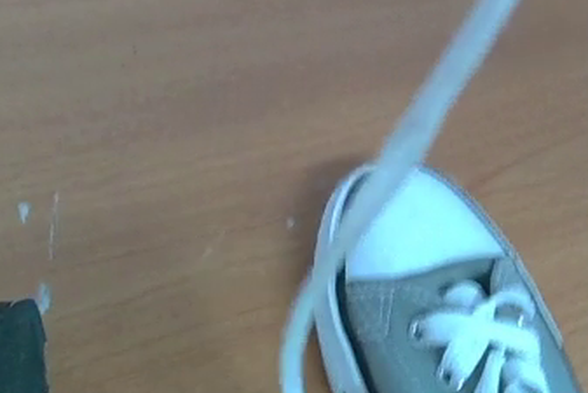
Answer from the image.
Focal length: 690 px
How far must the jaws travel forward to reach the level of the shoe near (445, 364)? 3.7in
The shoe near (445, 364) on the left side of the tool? no
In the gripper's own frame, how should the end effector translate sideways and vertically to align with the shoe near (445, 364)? right: 1.1in; down: 3.9in
